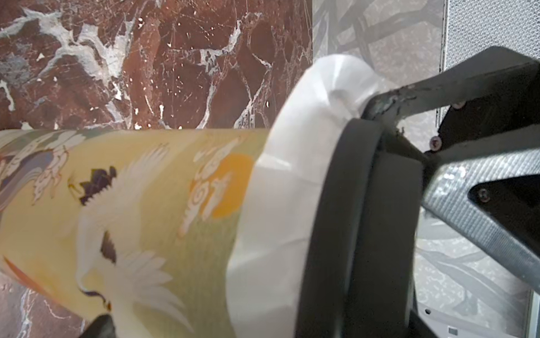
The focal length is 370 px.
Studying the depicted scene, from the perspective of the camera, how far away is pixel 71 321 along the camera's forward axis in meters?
0.23

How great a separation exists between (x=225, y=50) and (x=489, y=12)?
41.1 cm

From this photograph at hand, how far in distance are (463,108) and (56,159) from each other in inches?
6.58

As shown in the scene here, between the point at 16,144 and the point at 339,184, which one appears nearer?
the point at 339,184

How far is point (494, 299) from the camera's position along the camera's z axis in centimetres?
72.2

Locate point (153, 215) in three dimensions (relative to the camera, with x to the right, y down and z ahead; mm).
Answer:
(-32, 11, 103)

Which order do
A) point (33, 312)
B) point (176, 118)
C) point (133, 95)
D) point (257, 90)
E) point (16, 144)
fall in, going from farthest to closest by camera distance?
1. point (257, 90)
2. point (176, 118)
3. point (133, 95)
4. point (33, 312)
5. point (16, 144)

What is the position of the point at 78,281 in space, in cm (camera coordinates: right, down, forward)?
(-5.8, 3.1, 11.4)

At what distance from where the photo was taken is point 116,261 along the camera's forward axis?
0.11 metres

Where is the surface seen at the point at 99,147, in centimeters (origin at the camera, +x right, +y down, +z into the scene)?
(-6.2, -0.8, 13.2)

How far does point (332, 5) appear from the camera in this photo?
2.205 ft

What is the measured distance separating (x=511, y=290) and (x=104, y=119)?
0.73 metres

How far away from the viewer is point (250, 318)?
0.277 feet

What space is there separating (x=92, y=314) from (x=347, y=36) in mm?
656

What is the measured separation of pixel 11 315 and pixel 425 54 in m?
0.65

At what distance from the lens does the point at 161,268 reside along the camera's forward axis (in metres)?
0.10

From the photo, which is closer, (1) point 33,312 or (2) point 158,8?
(1) point 33,312

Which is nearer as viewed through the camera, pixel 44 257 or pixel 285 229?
pixel 285 229

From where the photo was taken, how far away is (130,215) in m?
0.11

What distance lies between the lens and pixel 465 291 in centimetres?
73.6

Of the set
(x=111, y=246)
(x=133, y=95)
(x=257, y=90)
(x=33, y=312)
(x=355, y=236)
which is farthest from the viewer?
(x=257, y=90)

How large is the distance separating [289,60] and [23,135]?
422mm

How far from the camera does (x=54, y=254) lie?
0.12 meters
